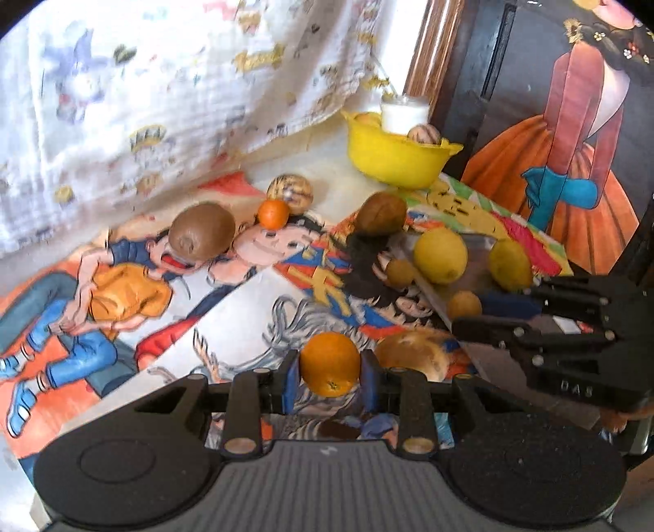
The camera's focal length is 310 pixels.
Which is nearer to the camera, would you say: point (509,369) or point (491,445)?
A: point (509,369) B: point (491,445)
Answer:
B
Hey, which is nearer the camera, point (134,220) or point (112,161)?
A: point (112,161) B: point (134,220)
Answer:
A
Work out how much farther point (558,253) lies from the camera than point (227,32) does.
A: 0.562 metres B: 0.156 metres C: 0.083 metres D: 0.297 metres
Answer:
D
How much distance separates the camera from point (311,325)?
A: 0.108 metres B: 0.220 metres C: 0.446 metres
Answer:
B
Measure point (509,369) to point (558,253), straight line.
A: 0.203 metres B: 0.100 metres C: 0.411 metres
Answer:
C
how far is it point (134,220) to point (491,445)
A: 0.226 metres B: 0.330 metres
Answer:
B
